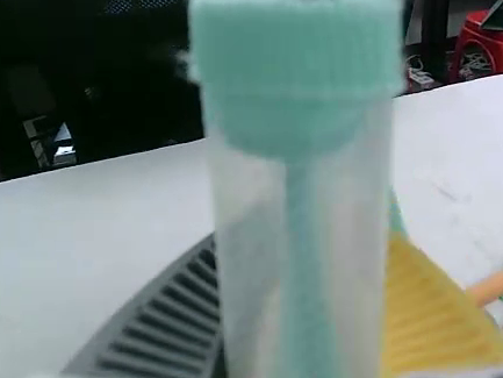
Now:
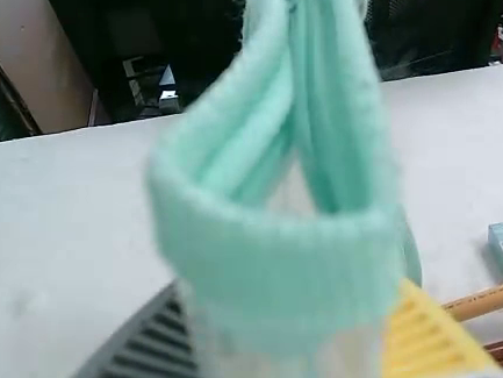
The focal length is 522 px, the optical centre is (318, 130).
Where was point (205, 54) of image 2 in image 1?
[103, 102]
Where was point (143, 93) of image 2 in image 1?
[47, 154]
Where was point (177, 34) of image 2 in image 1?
[70, 83]
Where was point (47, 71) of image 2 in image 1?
out of view
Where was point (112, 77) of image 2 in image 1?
[9, 139]
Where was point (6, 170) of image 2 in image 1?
out of view
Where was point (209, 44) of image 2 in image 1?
[107, 92]
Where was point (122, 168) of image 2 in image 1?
[0, 230]
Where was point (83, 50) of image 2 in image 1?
out of view
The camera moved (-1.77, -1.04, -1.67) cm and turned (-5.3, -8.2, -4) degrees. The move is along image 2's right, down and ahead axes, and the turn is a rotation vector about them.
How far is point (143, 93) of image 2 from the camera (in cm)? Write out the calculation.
In image 1: (47, 154)
Lens distortion: small
With the camera's turn undone = (47, 154) rotated by (5.3, 8.2, 4) degrees = (136, 90)
Shift in x = 136 − 143 = -7 px, too small to triangulate
Depth ≈ 177.0 cm
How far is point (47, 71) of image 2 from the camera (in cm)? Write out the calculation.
In image 1: out of view, so can't triangulate
Depth ≈ 126.0 cm
